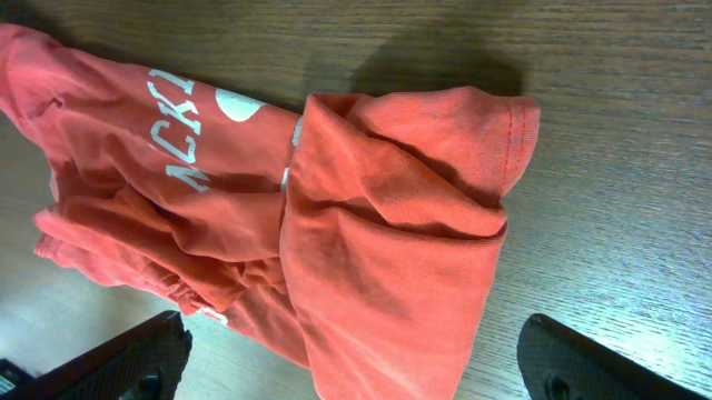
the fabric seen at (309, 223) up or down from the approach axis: Down
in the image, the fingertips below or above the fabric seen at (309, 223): Below
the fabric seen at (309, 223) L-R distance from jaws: Left 0.023 m
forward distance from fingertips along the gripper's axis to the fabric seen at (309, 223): 0.096 m
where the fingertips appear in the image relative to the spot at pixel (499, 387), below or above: Above
